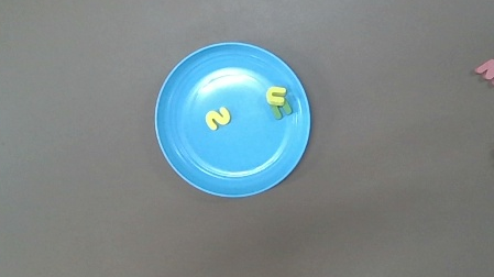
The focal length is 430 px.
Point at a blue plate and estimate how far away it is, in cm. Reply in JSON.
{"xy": [241, 157], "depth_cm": 56.3}
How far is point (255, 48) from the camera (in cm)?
52.4
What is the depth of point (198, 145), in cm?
56.4
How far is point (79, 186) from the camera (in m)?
0.593
